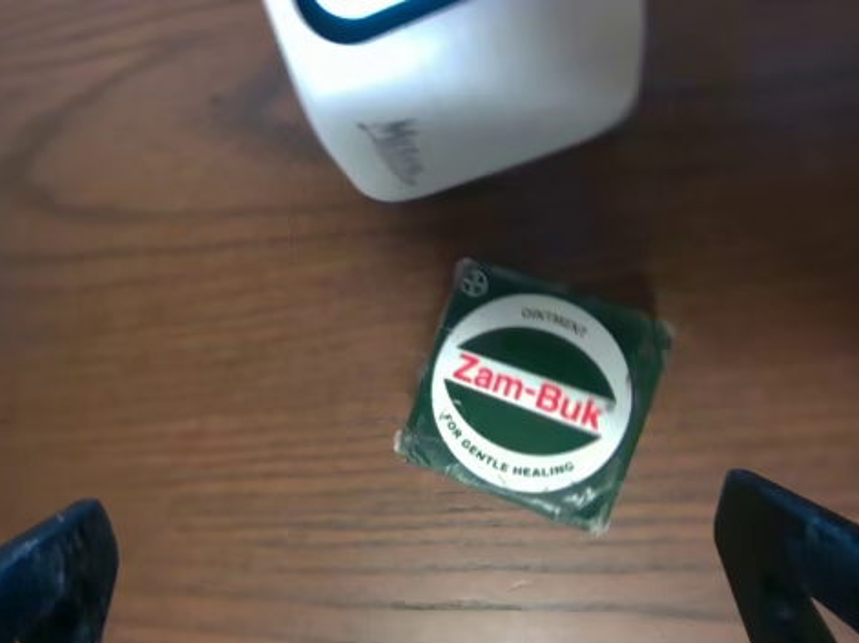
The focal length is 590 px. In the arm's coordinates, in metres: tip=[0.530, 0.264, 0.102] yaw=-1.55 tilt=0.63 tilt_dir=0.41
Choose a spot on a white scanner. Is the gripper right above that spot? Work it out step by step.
White scanner: at (451, 88)
Spot straight below the gripper: (478, 482)
Gap right in the image ≈ 0.002 m
Gap up in the image ≈ 0.099 m
Image right, in the arm's axes = (cos(yaw), sin(yaw)) = (cos(-1.55), sin(-1.55)) = (0.021, -1.000)
Image up, in the arm's axes = (-sin(yaw), cos(yaw)) = (1.000, 0.021)
Move = gap right × image right + gap up × image up = 0.002 × (0.021, -1.000) + 0.099 × (1.000, 0.021) = (0.099, 0.000) m
New position = tip + move = (0.530, 0.264) + (0.099, 0.000) = (0.629, 0.264) m
Length of the move = √(0.099² + 0.000²) = 0.099 m
Lined up (within 0.02 m)? 0.099 ≥ 0.02, so no
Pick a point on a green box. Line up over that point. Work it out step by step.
Green box: at (569, 421)
Spot straight below the gripper: (478, 482)
Gap right in the image ≈ 0.026 m
Gap up in the image ≈ 0.017 m
Image right, in the arm's axes = (cos(yaw), sin(yaw)) = (cos(-1.55), sin(-1.55)) = (0.021, -1.000)
Image up, in the arm's axes = (-sin(yaw), cos(yaw)) = (1.000, 0.021)
Move = gap right × image right + gap up × image up = 0.026 × (0.021, -1.000) + 0.017 × (1.000, 0.021) = (0.018, -0.026) m
New position = tip + move = (0.530, 0.264) + (0.018, -0.026) = (0.548, 0.238) m
Length of the move = √(0.018² + (-0.026)²) = 0.032 m
Lined up before the move (within 0.02 m)? 0.032 ≥ 0.02, so no
